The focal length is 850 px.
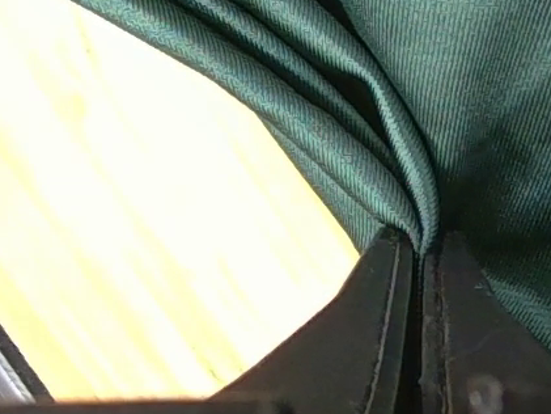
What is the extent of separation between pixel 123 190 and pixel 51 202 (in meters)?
0.025

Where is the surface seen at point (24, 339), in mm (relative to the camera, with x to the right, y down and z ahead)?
(-65, 35, 241)

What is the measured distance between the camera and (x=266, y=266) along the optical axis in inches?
7.21

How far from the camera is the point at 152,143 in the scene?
0.189m

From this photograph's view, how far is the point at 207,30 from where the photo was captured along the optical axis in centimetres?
14.8

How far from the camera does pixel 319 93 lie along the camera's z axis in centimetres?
14.5

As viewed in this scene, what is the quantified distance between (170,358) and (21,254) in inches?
1.94

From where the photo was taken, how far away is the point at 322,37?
0.138 metres

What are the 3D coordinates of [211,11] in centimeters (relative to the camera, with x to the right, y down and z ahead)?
(-1.0, -3.3, 14.5)

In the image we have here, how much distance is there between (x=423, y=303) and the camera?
108 millimetres

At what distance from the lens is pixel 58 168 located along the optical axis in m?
0.209

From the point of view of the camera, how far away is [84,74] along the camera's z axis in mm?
193

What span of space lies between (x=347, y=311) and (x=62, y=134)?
12.0 centimetres

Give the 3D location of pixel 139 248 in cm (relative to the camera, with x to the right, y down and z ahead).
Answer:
(-3.0, 0.9, 20.3)

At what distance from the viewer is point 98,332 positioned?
0.731 feet
